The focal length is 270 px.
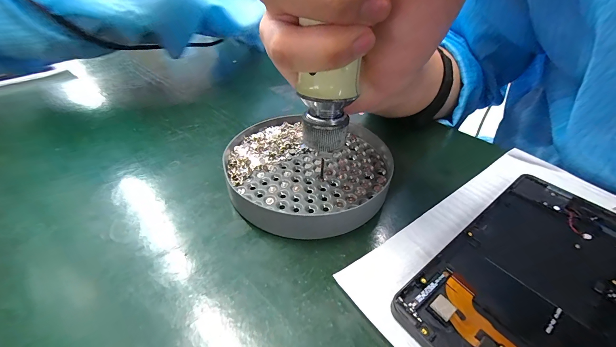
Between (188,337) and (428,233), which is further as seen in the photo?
(428,233)

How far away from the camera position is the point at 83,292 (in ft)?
1.309

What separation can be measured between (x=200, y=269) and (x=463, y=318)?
128mm

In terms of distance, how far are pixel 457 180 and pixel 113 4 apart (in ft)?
1.063

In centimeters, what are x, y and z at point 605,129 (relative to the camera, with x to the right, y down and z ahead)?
(20.4, -3.0, 18.5)

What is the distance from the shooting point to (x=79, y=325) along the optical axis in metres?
0.382

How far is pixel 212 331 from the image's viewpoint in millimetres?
118

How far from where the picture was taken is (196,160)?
0.218 m

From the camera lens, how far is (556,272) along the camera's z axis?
0.143 meters

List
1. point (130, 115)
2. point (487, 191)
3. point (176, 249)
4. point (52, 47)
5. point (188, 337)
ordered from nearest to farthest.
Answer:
1. point (188, 337)
2. point (176, 249)
3. point (487, 191)
4. point (52, 47)
5. point (130, 115)

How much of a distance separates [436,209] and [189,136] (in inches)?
8.40

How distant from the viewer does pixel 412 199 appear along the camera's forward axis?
0.181 m

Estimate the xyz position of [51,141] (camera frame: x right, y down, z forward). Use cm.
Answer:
(-35.3, -4.4, 37.1)

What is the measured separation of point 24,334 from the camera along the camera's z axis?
347 mm

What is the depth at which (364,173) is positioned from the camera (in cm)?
18.9

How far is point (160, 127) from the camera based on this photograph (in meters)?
0.256

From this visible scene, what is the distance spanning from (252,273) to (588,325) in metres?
0.156

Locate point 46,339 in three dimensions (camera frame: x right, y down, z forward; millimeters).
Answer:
(-346, 219, 356)

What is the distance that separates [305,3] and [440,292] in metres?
0.140

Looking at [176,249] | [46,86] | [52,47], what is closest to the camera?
[176,249]

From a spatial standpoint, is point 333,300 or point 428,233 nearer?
point 333,300

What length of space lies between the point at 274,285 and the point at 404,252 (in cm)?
7.3

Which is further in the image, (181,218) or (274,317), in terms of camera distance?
(181,218)
